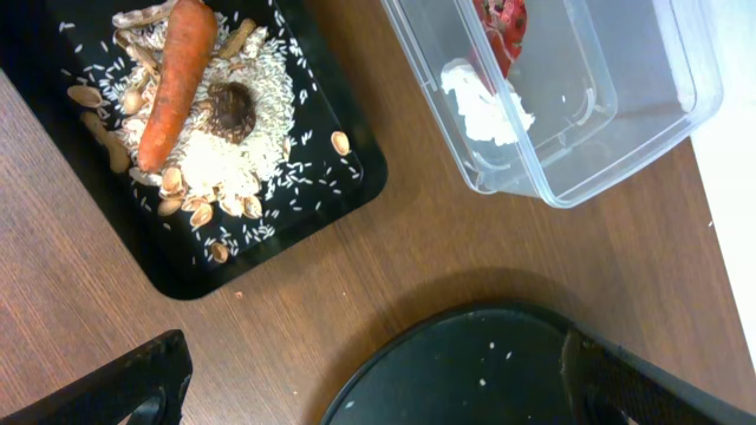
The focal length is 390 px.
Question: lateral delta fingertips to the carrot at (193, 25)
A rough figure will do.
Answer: 13 centimetres left

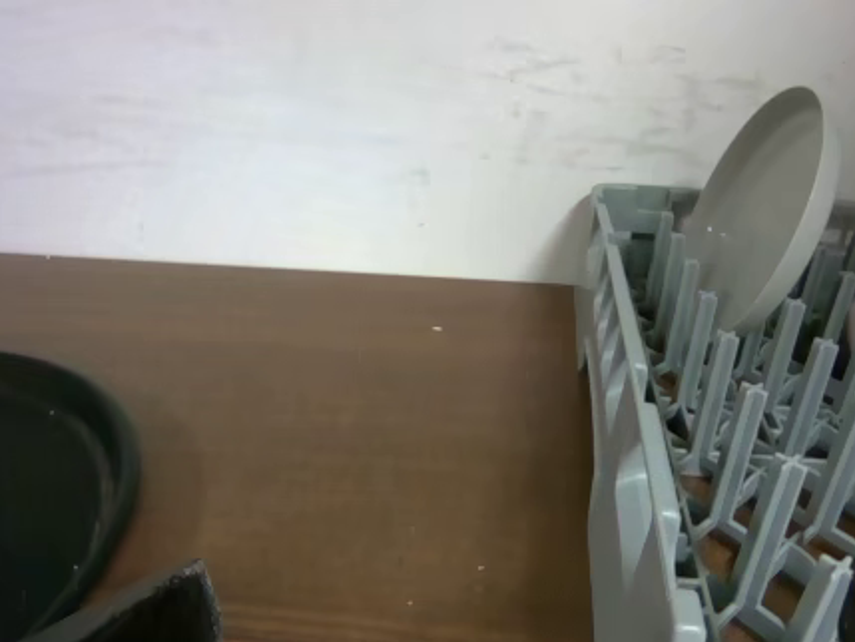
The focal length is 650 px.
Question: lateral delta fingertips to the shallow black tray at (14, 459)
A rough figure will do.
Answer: 28 centimetres left

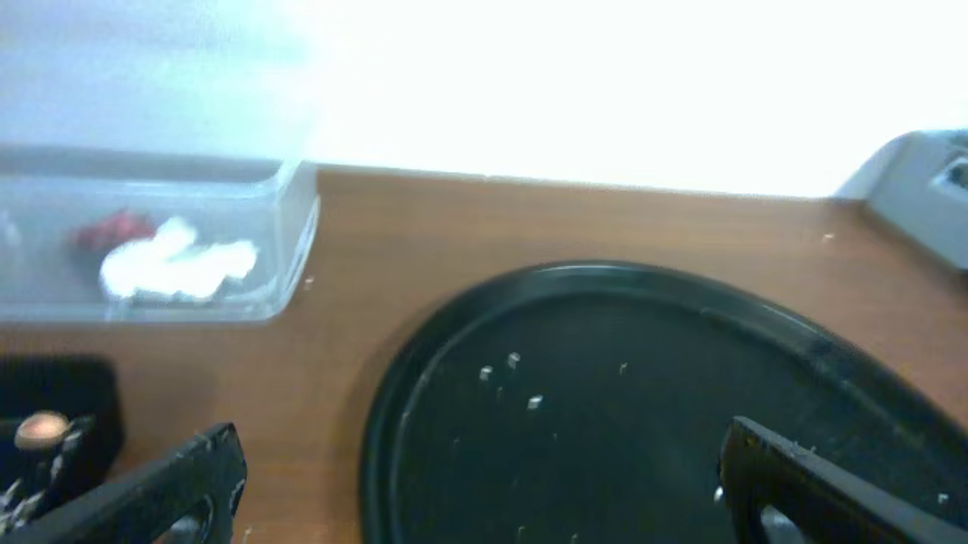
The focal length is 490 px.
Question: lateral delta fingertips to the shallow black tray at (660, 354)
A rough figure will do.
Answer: 13 centimetres right

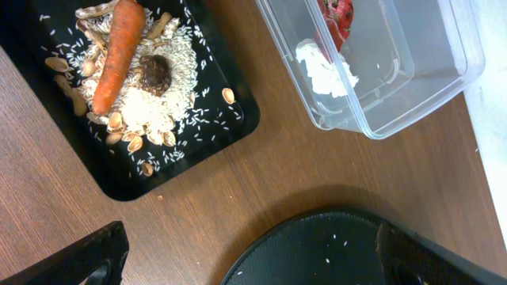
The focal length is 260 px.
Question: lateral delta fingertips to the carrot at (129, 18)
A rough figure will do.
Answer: 13 centimetres left

